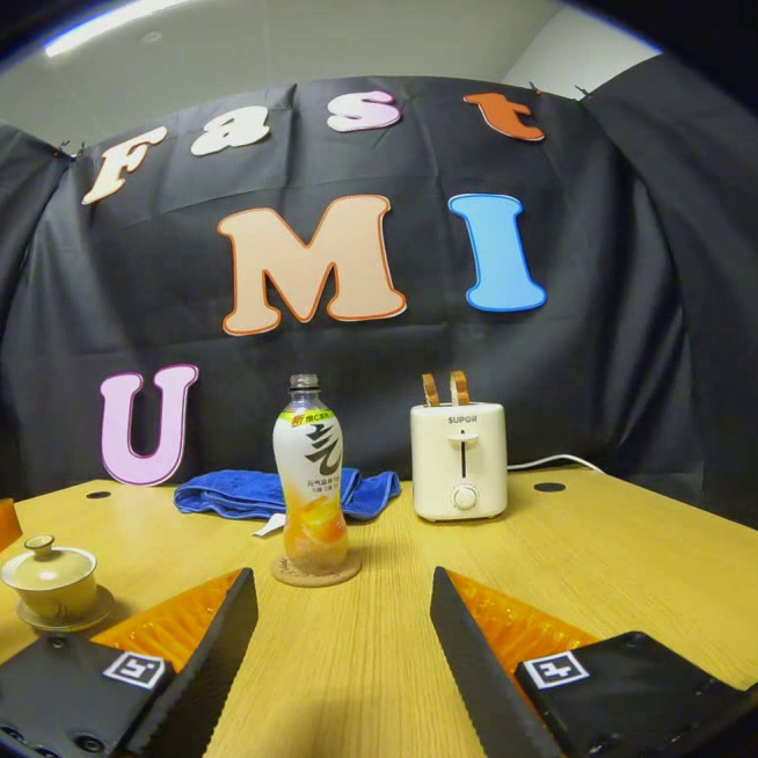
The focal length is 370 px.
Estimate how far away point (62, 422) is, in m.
0.823
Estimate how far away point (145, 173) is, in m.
0.725
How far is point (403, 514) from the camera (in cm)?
52.0
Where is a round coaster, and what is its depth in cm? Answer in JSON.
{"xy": [305, 580], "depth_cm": 32.4}
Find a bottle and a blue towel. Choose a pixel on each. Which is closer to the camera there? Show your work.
Bottle: at (305, 435), depth ≈ 31.6 cm
Blue towel: at (238, 493), depth ≈ 57.3 cm
Depths: 31.6 < 57.3
Answer: bottle
